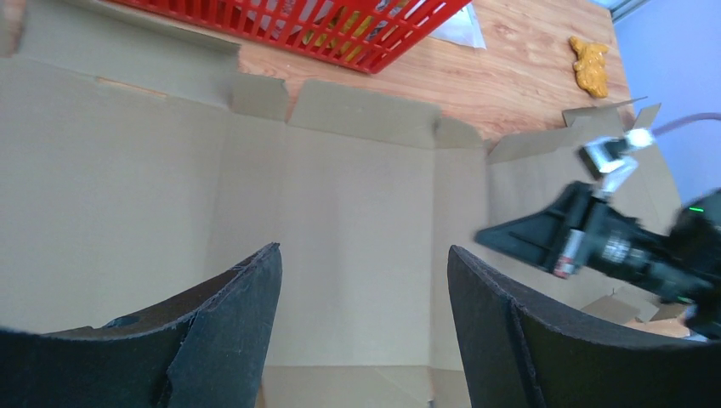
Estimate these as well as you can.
Is pixel (289, 43) or is pixel (46, 199) the farther one from the camera? -> Pixel (289, 43)
Depth to pixel (120, 161), please. -> About 13.2 inches
what is distance between pixel (397, 374) and pixel (255, 224) -> About 8.9 inches
Please report the distance between the lens and pixel (397, 374). -> About 16.1 inches
How far from pixel (289, 43) is pixel (120, 161)? -> About 8.5 inches
Do you think pixel (438, 121) or pixel (255, 224) is closer to the camera? -> Pixel (255, 224)
